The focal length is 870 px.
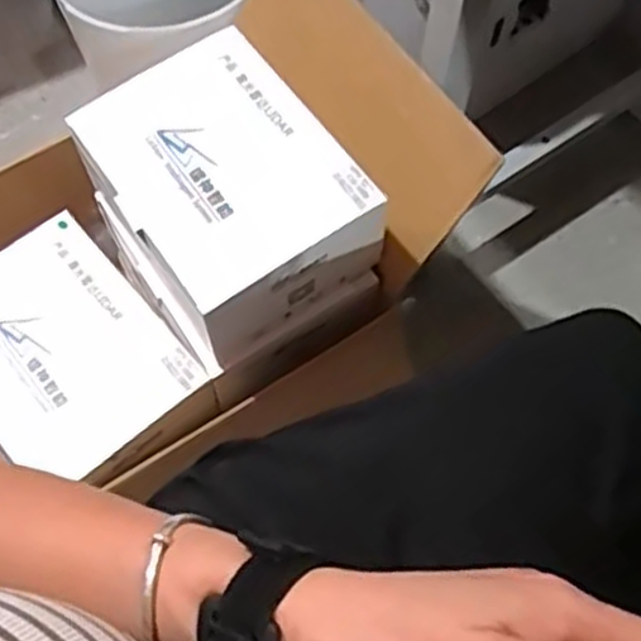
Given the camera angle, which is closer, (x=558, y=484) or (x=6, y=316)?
(x=558, y=484)

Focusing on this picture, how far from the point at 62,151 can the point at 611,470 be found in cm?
69.1

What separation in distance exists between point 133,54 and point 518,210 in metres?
0.581

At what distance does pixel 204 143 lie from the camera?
32.79 inches

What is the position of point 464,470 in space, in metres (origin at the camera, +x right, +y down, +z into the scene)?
(0.093, 0.098, 0.585)

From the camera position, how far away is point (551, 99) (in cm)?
128.7

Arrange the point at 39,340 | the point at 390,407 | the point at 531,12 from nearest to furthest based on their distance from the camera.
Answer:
the point at 390,407, the point at 39,340, the point at 531,12

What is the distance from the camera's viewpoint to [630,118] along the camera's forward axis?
1.280 m

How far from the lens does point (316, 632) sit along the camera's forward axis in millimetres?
290

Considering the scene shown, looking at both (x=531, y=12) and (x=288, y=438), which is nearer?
(x=288, y=438)

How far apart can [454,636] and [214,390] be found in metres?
0.631

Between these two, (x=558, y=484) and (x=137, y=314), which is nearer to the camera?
(x=558, y=484)

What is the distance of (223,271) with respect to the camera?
0.779 metres

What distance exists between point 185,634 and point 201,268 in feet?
1.622

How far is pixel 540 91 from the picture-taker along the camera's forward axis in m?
1.295

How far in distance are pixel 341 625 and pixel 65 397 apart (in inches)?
25.04

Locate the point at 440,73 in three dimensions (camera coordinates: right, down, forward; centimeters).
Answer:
(11.0, -22.9, 80.9)

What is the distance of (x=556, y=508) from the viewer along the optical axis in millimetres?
613

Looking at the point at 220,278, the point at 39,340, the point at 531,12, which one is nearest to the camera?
the point at 220,278

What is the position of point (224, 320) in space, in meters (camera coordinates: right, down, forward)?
(-0.089, 0.000, 0.798)

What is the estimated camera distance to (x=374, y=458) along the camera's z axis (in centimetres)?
57.0

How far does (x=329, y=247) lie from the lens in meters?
0.805

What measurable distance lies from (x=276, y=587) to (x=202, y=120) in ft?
2.013
